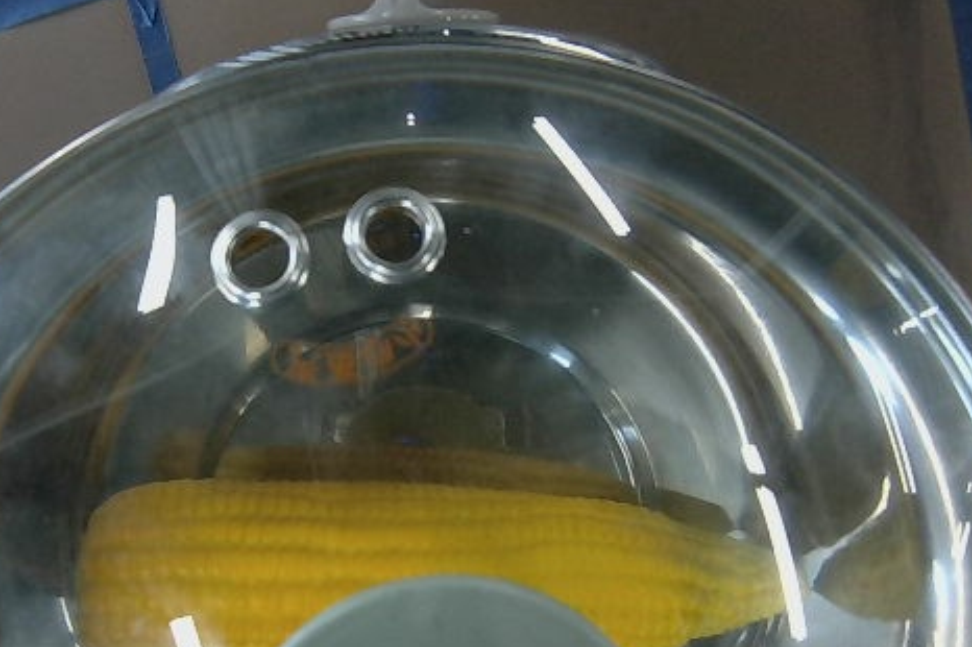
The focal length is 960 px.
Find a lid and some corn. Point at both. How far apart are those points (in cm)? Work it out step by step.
Lid: pixel (432, 299), depth: about 23.6 cm
Corn: pixel (247, 558), depth: about 22.8 cm
Offset across the image: about 7.6 cm
Depth offset = 23.6 - 22.8 = 0.8 cm
Distance = sqrt(offset across the image^2 + depth offset^2) = sqrt(7.6^2 + 0.8^2) = 7.6 cm
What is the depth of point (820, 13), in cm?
29.1
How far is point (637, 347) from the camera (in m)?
0.228
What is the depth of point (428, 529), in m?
0.232
